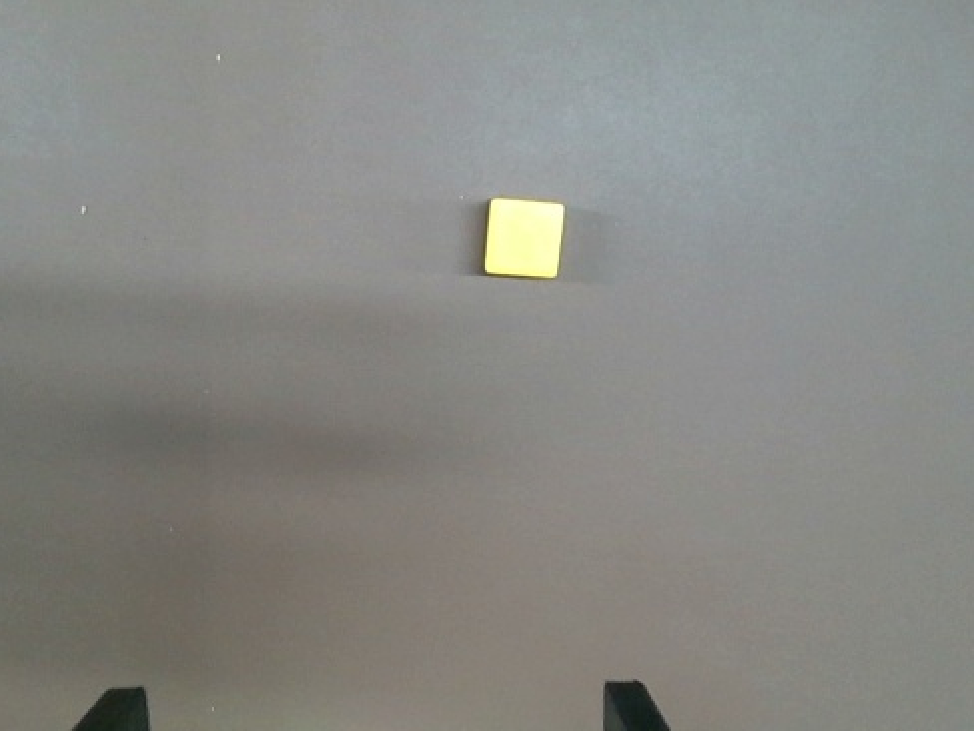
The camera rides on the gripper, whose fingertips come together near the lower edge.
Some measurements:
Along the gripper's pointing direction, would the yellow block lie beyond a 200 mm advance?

yep

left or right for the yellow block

Relative to the gripper, the yellow block is on the right.

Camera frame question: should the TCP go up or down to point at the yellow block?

The gripper, to aim squarely at the yellow block, must move in the image up.

